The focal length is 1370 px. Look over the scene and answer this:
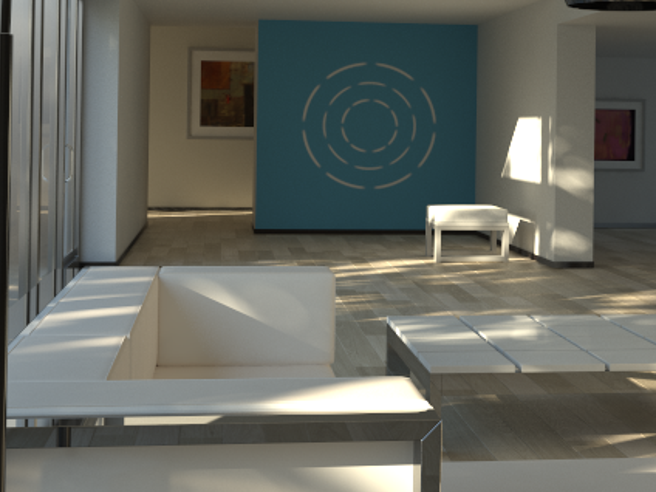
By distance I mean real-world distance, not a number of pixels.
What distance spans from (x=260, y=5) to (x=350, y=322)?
527 centimetres

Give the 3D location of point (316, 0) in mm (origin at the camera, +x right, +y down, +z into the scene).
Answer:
(-103, -2122, 11787)

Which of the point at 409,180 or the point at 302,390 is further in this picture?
the point at 409,180

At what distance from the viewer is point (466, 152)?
1425 centimetres

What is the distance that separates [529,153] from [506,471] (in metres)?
8.99

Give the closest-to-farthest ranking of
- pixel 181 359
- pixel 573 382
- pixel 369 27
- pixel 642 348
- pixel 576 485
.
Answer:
pixel 576 485, pixel 181 359, pixel 573 382, pixel 642 348, pixel 369 27

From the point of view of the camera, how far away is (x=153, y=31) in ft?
58.0

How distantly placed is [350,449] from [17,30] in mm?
4360

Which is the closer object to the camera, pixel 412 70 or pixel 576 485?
pixel 576 485

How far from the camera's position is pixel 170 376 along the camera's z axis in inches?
160

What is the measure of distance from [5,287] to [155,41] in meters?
16.3

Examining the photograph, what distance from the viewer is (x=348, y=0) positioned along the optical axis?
11724mm

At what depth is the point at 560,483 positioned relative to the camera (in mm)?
2855

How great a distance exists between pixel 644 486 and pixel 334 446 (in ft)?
2.87

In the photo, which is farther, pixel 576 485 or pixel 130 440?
pixel 576 485

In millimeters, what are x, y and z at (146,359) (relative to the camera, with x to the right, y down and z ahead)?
(-454, 282, 3538)

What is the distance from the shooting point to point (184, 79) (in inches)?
699

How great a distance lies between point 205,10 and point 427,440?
11173 millimetres

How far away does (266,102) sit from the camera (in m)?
14.1

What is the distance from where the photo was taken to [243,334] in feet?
13.9

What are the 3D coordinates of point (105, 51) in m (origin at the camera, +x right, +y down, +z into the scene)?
(-1.69, -1.48, 10.50)

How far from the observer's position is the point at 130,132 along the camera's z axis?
1215 centimetres

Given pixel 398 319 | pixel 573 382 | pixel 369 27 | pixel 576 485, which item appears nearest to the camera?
pixel 576 485
